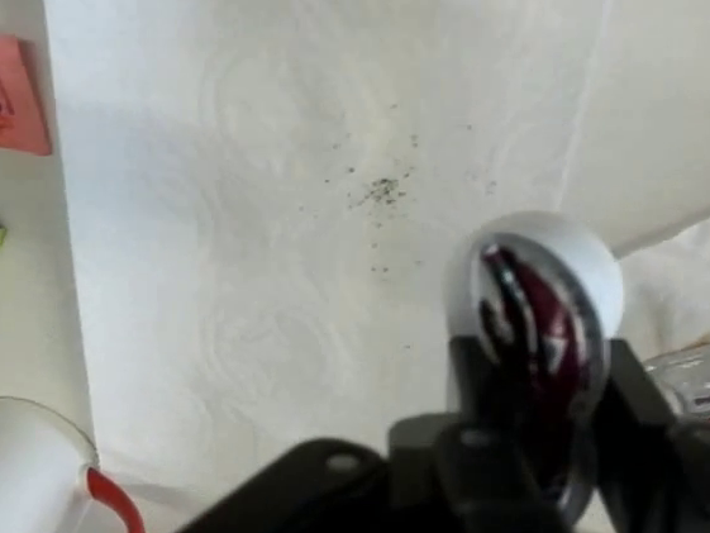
the spot at pixel (31, 206) z distance from camera - 37.3 centimeters
lens-to-spot at pixel (318, 174) distance - 33.0 centimeters
the spot at pixel (338, 272) z-depth - 35.2 centimeters
which nearer the spot at pixel (84, 248) or the spot at pixel (595, 217) - the spot at pixel (595, 217)
